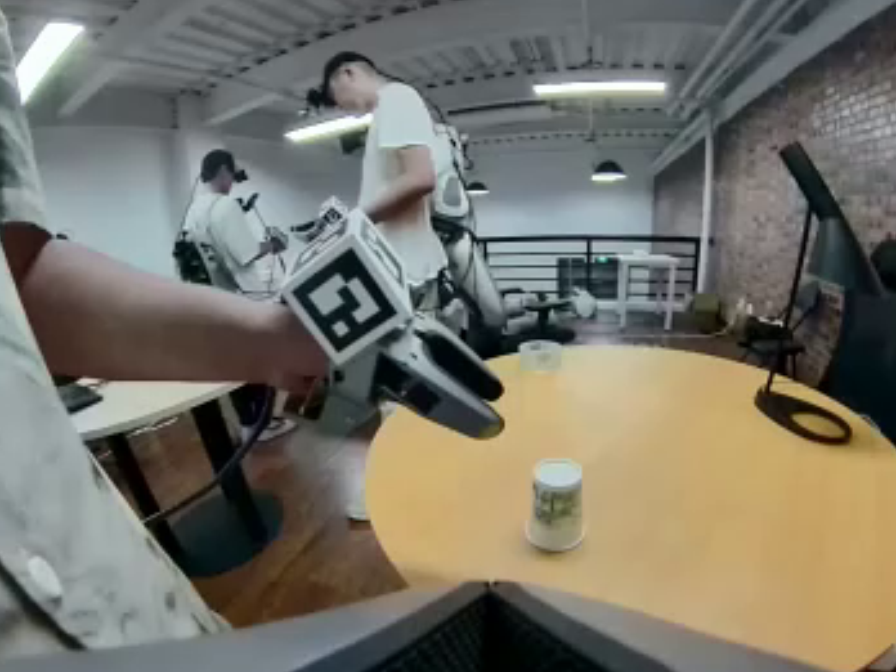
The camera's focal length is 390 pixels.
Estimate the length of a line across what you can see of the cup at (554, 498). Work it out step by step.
Real size ≈ 10.6 cm
Endpoints: (554, 459), (554, 552)
Apparent size = 552 − 459 = 93 px
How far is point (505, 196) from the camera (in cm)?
512.5
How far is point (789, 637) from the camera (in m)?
0.28
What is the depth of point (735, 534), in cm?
41.6
